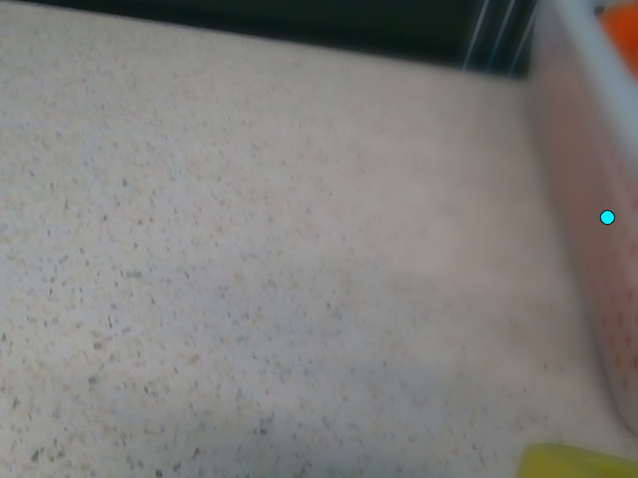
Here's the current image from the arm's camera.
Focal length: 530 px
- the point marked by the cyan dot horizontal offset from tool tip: 150 mm right
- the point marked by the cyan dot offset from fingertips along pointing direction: 139 mm
